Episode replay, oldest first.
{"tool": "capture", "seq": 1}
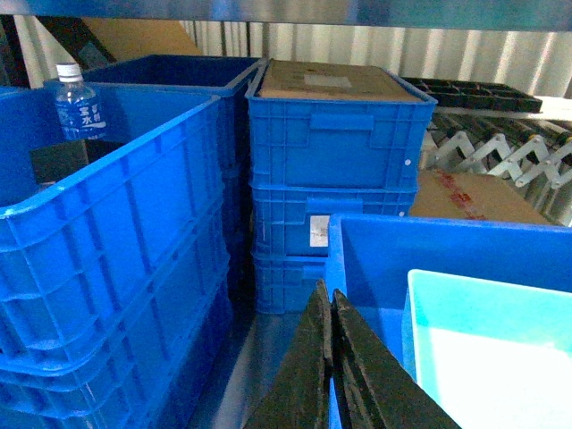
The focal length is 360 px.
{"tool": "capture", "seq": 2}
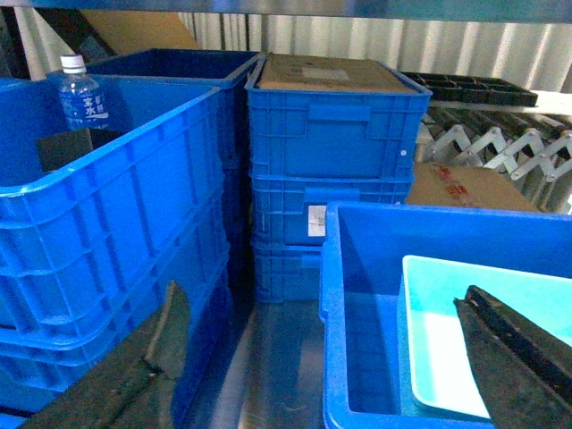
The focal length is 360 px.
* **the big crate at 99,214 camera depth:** 13 in
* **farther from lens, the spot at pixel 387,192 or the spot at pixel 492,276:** the spot at pixel 387,192
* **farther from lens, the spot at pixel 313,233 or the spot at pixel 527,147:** the spot at pixel 527,147
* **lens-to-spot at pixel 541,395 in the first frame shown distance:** 18 in
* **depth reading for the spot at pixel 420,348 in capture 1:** 20 in
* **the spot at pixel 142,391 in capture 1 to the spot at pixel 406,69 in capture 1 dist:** 62 in
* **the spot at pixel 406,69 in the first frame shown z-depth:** 61 in
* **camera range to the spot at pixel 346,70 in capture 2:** 31 in
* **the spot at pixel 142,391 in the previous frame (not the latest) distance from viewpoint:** 17 in
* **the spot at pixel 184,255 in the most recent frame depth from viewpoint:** 21 in
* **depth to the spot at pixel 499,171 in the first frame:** 43 in
